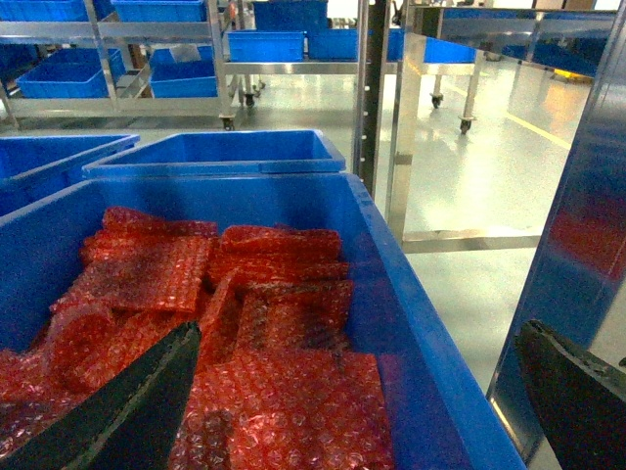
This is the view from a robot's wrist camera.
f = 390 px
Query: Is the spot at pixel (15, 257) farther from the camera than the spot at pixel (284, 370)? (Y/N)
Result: Y
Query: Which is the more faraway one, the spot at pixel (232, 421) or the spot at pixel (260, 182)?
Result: spot at pixel (260, 182)
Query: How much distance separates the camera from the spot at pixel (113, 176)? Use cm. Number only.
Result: 50.5
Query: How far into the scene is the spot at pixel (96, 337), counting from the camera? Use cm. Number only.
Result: 31.6
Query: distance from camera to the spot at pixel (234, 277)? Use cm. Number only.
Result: 39.0
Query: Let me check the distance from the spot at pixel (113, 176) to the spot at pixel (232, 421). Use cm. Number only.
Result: 39.8
